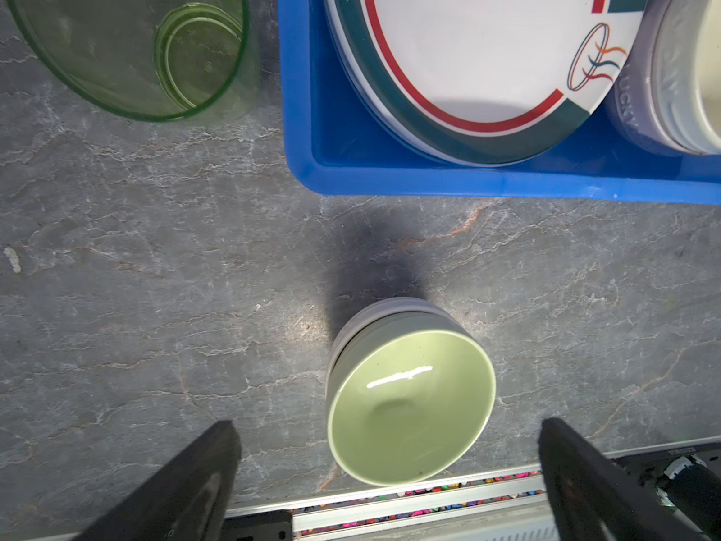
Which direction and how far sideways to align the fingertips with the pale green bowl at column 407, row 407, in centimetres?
right by 2.3 cm
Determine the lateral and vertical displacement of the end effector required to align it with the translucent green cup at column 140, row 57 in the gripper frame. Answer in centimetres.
left by 15.1 cm, up by 11.2 cm
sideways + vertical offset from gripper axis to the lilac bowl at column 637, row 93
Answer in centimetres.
right by 16.8 cm, up by 9.3 cm
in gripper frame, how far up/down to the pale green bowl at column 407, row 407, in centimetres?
down by 12.1 cm
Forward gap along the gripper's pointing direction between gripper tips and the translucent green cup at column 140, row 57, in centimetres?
16.9 cm
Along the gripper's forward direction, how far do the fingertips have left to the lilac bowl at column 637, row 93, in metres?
0.159 m
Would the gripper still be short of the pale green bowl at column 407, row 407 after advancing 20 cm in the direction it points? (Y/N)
N
